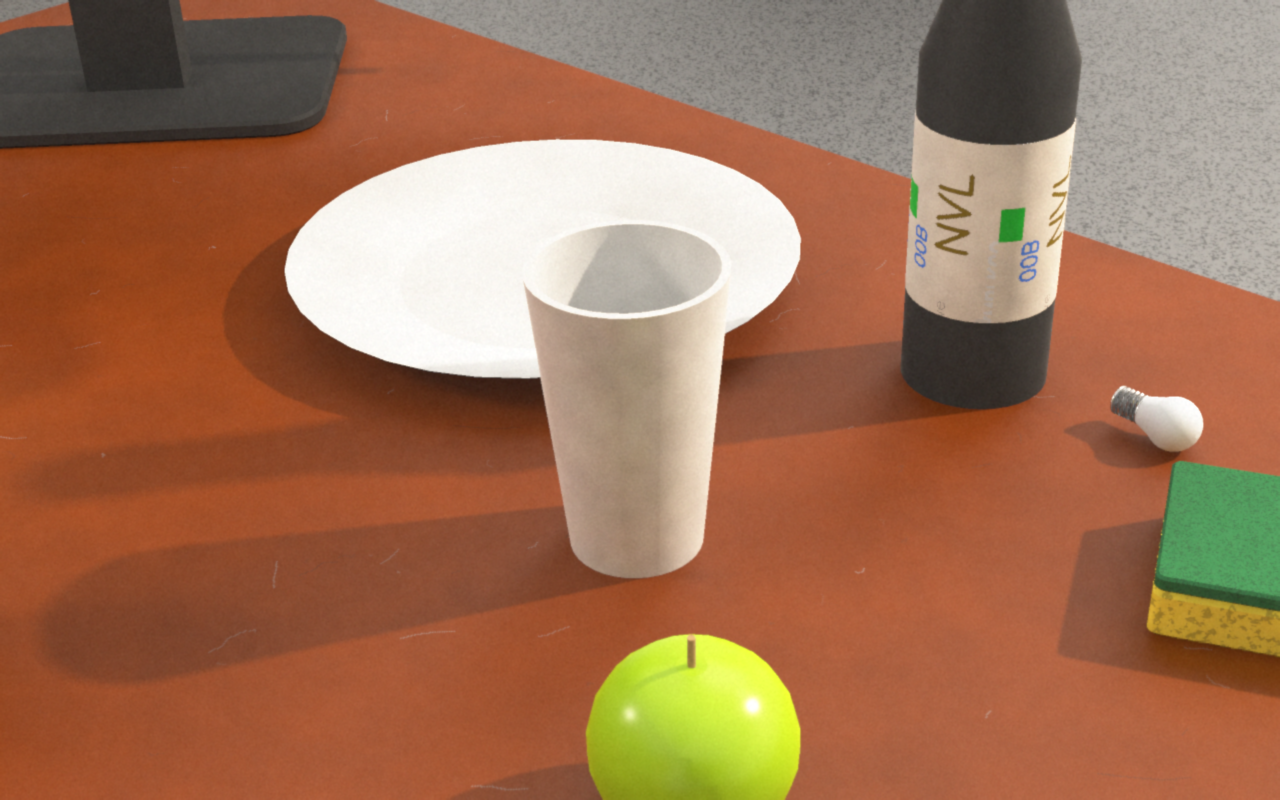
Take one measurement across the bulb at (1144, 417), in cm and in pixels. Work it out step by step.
Actual size ≈ 3.6 cm
Edges: (1111, 411), (1201, 429)
Size in the image = sqrt((1201 - 1111)^2 + (429 - 411)^2) = 92 px
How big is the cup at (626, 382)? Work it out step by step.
Actual size ≈ 12.5 cm
Edges: (626, 220), (626, 577)
Size in the image = 577 - 220 = 357 px
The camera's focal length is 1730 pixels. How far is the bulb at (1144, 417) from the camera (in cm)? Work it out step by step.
Depth = focal length * actual size / size in the image = 1730 * 3.6 / 92 = 67.7 cm
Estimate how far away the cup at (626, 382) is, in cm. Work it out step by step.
Depth = focal length * actual size / size in the image = 1730 * 12.5 / 357 = 60.6 cm
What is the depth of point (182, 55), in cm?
98.7
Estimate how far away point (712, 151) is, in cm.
91.6
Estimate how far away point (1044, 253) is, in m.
0.666
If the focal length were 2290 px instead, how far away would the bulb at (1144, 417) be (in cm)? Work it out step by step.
Depth = focal length * actual size / size in the image = 2290 * 3.6 / 92 = 89.6 cm
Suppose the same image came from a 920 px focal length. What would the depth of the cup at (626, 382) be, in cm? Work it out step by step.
Depth = focal length * actual size / size in the image = 920 * 12.5 / 357 = 32.2 cm
